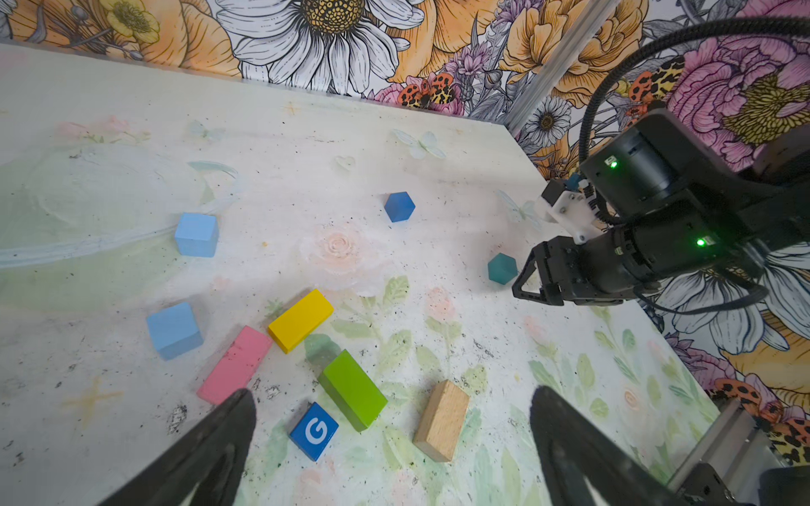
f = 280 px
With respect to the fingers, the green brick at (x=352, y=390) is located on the left.
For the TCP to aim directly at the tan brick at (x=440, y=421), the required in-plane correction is 4.5cm right and 17.5cm down.
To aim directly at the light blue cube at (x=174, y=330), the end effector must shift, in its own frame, down.
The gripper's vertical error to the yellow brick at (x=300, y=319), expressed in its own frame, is 10.6cm down.
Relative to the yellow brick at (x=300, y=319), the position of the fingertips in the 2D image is lower.
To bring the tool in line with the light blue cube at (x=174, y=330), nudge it left.
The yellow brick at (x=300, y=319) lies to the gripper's left.
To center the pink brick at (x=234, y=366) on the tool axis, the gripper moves 13.6cm left and 11.1cm down.
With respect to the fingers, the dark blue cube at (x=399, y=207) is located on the right.
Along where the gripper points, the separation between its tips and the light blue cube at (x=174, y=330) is 11.8cm.
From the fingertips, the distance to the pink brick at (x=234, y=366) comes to 21.1cm.
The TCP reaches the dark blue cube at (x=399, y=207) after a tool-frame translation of 1.1cm right, 5.4cm down and 33.3cm forward.
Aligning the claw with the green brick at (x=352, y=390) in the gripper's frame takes 3.6cm left and 14.0cm down.
